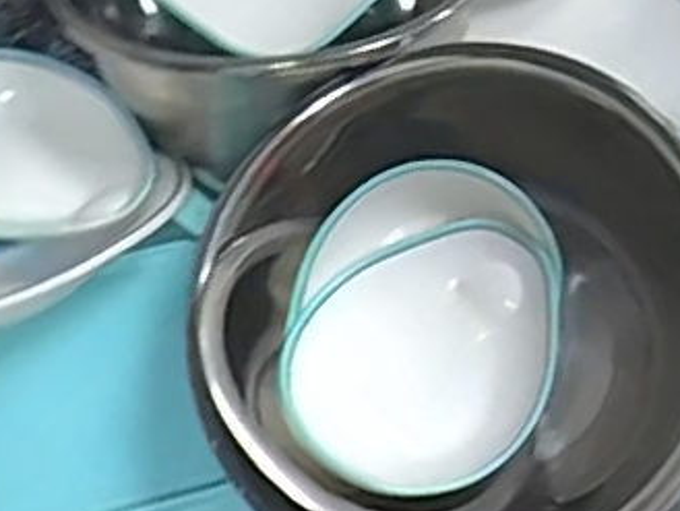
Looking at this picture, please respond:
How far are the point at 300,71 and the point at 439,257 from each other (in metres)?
0.12

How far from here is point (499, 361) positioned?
599 mm

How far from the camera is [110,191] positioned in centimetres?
63.9

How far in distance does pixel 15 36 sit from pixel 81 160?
0.10m

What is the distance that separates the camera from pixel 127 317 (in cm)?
63.5

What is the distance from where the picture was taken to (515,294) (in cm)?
58.8

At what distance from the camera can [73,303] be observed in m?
0.64

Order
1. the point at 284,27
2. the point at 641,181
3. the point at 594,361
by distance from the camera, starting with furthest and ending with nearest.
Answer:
the point at 284,27
the point at 594,361
the point at 641,181

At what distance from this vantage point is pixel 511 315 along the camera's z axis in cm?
59.2

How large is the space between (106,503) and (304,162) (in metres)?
0.21

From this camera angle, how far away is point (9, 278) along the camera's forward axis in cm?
64.7

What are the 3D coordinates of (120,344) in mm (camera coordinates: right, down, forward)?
(-116, 47, 628)

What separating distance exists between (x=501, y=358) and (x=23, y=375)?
0.25m

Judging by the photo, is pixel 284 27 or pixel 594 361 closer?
pixel 594 361

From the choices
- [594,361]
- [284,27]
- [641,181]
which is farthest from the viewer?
[284,27]

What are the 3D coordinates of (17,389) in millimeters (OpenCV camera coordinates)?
(-167, 69, 616)

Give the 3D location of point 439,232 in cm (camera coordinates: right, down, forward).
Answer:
(5.1, -1.2, 58.8)

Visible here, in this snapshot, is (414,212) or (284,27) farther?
(284,27)

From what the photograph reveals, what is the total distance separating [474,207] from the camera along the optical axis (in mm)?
576

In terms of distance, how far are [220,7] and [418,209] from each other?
31.4 centimetres

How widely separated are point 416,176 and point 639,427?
0.574 feet

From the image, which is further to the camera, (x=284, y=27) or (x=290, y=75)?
(x=284, y=27)

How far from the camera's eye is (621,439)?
1.984 ft
